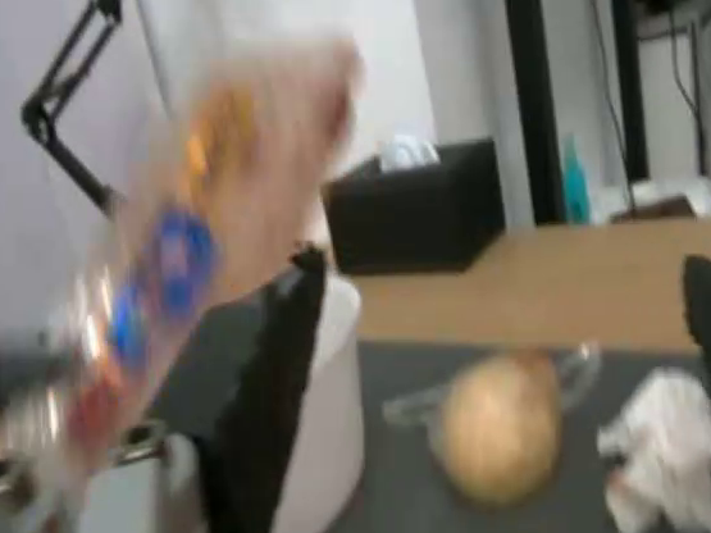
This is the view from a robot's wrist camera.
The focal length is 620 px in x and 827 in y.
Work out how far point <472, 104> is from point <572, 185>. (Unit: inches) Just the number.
9.7
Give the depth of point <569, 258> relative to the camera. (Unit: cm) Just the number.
68.1
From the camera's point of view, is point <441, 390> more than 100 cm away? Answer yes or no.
no
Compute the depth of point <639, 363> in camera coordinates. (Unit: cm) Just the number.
45.9
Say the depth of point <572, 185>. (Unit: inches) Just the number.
41.2
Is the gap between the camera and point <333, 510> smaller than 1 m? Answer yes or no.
yes
